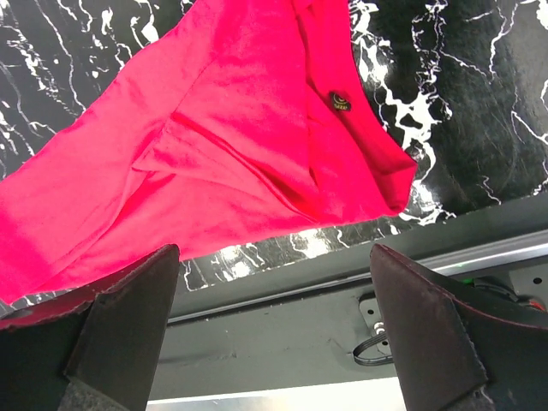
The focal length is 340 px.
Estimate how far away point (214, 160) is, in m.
0.311
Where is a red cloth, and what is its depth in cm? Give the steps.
Location: (217, 145)
Endpoints: (163, 37), (212, 250)
Size in pixels = sqrt((212 - 163)^2 + (250 - 37)^2) = 219 px
Actual size: about 20.9 cm
Distance = focal length * actual size / size in pixels = 340 * 20.9 / 219 = 32.4 cm
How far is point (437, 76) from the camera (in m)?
0.245
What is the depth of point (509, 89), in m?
0.234
